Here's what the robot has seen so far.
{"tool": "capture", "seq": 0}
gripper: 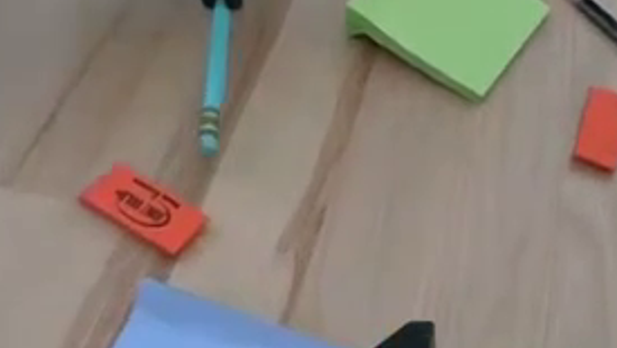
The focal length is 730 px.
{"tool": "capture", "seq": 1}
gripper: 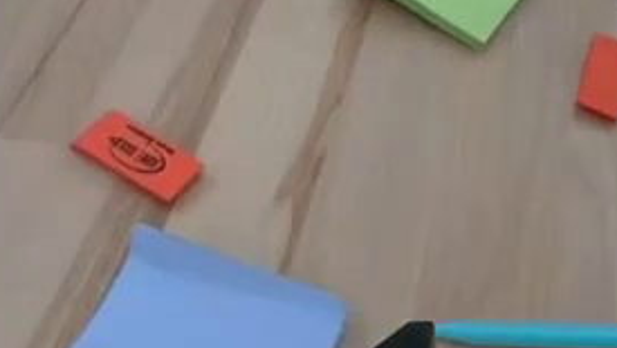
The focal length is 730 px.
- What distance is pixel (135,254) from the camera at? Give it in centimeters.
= 26.7
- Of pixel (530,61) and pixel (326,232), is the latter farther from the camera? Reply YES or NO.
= NO
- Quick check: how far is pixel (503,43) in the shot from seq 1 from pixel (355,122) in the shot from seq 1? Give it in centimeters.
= 8.1
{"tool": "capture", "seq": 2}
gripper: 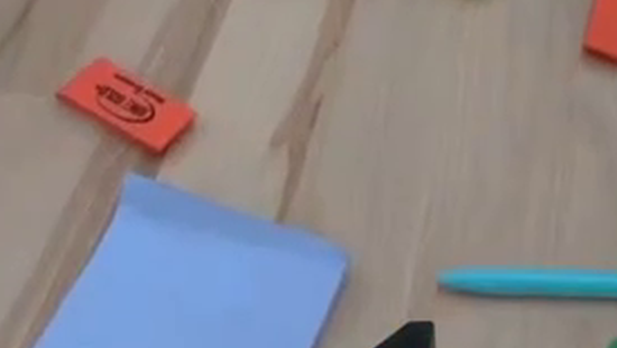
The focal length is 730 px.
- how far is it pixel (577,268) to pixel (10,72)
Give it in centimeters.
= 21.8
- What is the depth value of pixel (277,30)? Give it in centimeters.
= 30.3
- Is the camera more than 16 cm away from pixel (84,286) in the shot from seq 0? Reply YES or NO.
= YES
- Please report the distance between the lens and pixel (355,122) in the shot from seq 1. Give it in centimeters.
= 30.1
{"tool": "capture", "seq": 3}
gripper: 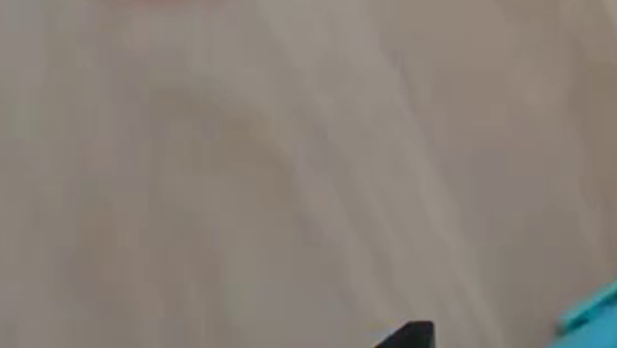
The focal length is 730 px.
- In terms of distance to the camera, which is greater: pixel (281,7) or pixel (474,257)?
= pixel (281,7)
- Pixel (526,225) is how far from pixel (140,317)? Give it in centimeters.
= 6.9
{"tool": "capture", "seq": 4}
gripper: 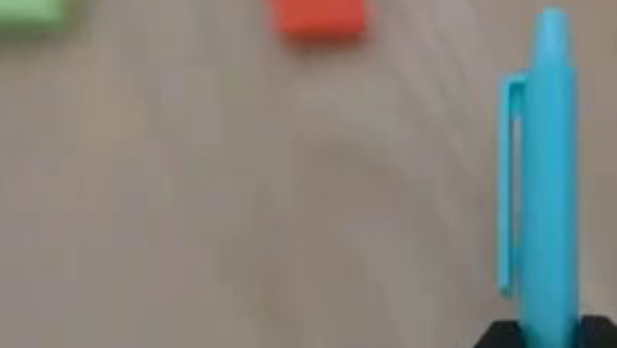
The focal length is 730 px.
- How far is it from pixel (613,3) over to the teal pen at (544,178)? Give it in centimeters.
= 7.9
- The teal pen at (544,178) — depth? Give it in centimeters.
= 10.2
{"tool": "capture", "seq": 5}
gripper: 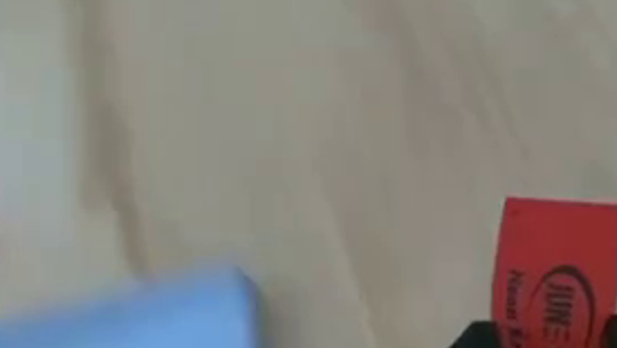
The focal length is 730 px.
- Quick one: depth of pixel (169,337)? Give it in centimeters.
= 16.4
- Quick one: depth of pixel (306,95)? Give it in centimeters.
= 19.4
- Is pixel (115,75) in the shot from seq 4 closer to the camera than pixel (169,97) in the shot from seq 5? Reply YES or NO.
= YES
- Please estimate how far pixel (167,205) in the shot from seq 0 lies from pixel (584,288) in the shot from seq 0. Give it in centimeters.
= 16.5
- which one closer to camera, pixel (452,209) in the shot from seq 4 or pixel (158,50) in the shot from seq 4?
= pixel (452,209) in the shot from seq 4
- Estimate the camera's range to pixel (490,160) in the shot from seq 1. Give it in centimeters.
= 28.8
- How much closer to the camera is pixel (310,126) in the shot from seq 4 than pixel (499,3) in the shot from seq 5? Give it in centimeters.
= 2.9
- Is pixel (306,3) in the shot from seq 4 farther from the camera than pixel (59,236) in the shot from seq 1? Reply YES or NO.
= NO
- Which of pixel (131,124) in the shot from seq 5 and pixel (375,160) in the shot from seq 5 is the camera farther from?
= pixel (131,124) in the shot from seq 5
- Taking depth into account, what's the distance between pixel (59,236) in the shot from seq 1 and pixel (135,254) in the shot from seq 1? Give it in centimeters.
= 3.1
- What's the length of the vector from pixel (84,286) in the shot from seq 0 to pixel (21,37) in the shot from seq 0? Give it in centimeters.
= 13.5
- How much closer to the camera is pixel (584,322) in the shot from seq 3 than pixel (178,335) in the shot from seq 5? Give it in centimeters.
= 3.9
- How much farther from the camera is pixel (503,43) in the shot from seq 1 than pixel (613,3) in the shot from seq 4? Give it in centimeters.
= 16.3
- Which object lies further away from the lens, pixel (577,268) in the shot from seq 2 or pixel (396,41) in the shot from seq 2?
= pixel (396,41) in the shot from seq 2
